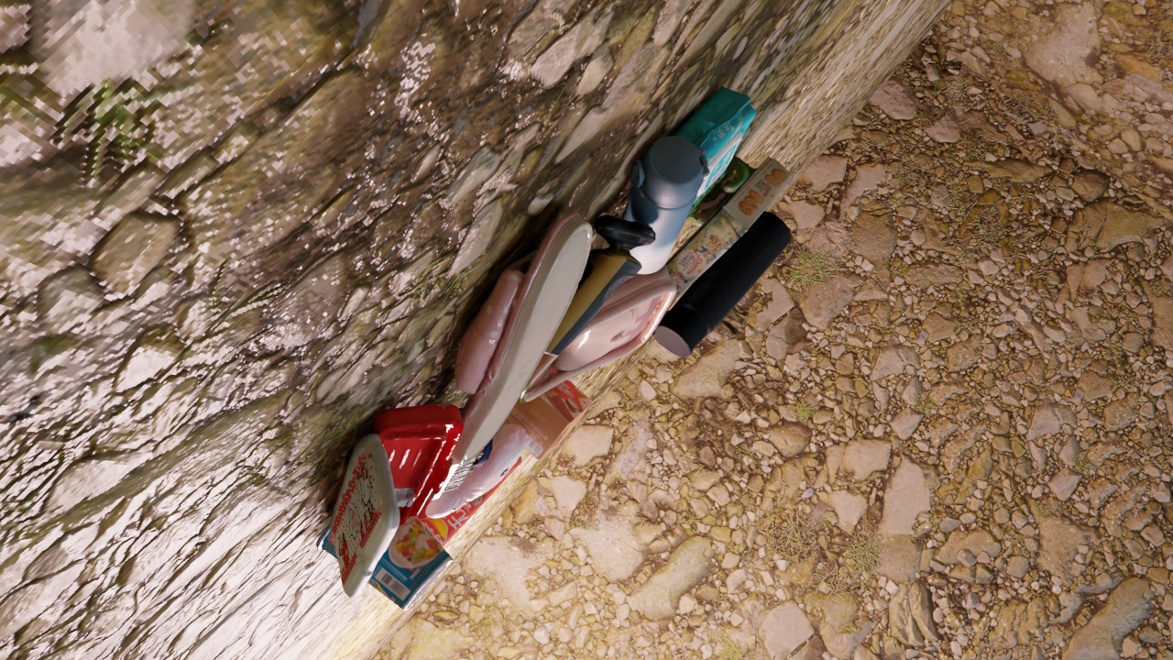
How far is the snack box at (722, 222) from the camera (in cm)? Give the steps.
Edge pixels: (784, 167), (675, 282)
Physical size parallel to the image plane ≈ 21.2 cm
Size in pixels = √((784 − 675)² + (282 − 167)²) = 158 px
Focal length ≈ 840 px
Distance = focal length × physical size / size in pixels = 840 × 21.2 / 158 = 112.7 cm
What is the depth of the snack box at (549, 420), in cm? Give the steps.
Edge pixels: (527, 451), (584, 394)
Physical size parallel to the image plane ≈ 11.0 cm
Size in pixels = √((584 − 527)² + (451 − 394)²) = 81 px
Distance = focal length × physical size / size in pixels = 840 × 11.0 / 81 = 114.1 cm
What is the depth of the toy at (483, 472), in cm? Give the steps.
Edge pixels: (522, 427), (433, 518)
Physical size parallel to the image plane ≈ 16.1 cm
Size in pixels = √((522 − 433)² + (518 − 427)²) = 127 px
Distance = focal length × physical size / size in pixels = 840 × 16.1 / 127 = 106.5 cm
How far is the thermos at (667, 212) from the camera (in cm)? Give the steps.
Edge pixels: (693, 144), (638, 273)
Physical size parallel to the image plane ≈ 14.4 cm
Size in pixels = √((693 − 638)² + (273 − 144)²) = 140 px
Distance = focal length × physical size / size in pixels = 840 × 14.4 / 140 = 86.4 cm
